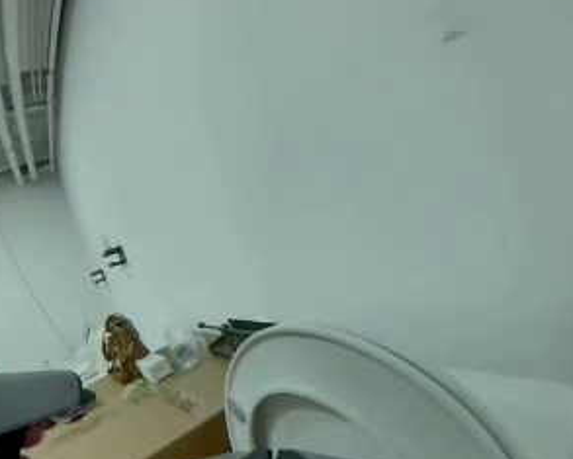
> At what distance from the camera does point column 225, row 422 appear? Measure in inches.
16.4 inches from the camera.
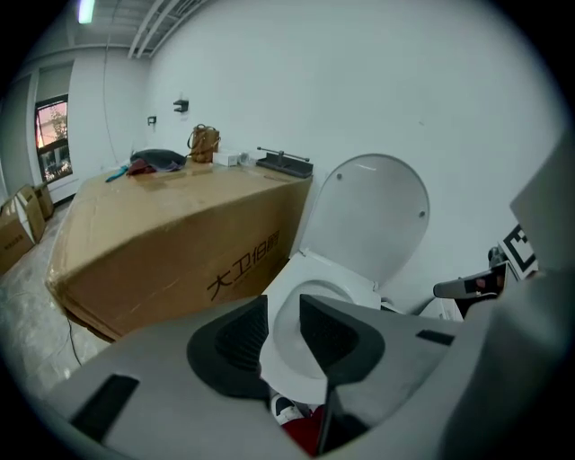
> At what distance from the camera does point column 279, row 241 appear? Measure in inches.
23.3 inches from the camera.
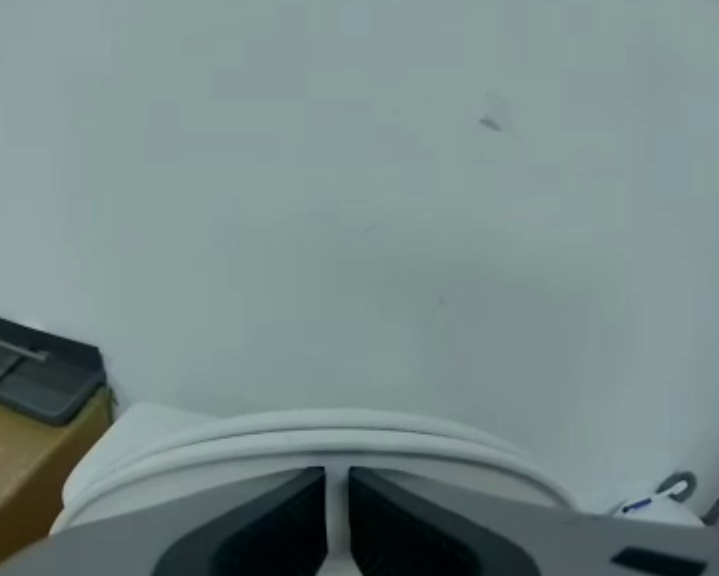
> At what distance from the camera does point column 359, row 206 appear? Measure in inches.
11.9 inches from the camera.
